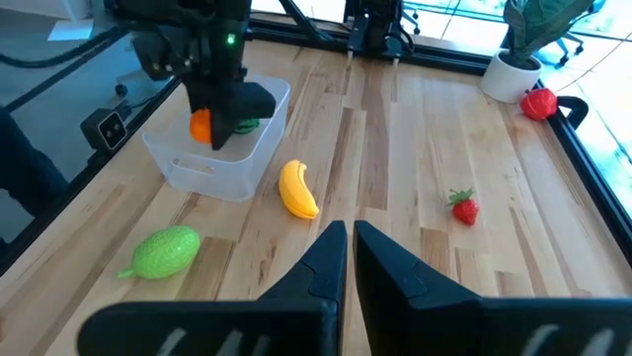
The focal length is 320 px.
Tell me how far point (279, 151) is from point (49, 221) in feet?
0.989

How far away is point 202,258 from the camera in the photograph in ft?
1.203

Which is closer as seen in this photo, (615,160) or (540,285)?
(540,285)

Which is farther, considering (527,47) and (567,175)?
(527,47)

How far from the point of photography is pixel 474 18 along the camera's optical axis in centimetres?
306.0

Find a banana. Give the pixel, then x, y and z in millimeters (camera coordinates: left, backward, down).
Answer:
(299, 188), at (25, -415, 12)

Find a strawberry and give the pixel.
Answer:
(464, 206)

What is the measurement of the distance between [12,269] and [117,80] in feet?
6.071

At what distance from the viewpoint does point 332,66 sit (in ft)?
2.301

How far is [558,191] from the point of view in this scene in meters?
0.503

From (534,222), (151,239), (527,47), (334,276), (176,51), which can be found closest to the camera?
(334,276)

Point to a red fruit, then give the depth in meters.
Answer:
[539, 102], 0.614 meters

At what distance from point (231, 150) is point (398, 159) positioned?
26.2cm

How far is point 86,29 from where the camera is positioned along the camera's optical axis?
7.469 feet

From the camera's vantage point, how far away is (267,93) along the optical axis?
0.339 m

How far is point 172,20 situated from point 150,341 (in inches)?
12.42

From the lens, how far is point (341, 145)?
52.7 centimetres

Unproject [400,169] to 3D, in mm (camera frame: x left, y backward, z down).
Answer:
(-127, -502, -15)

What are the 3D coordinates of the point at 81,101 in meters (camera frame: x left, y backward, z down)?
(1.300, -1.736, -0.425)

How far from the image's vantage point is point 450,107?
64.0 centimetres
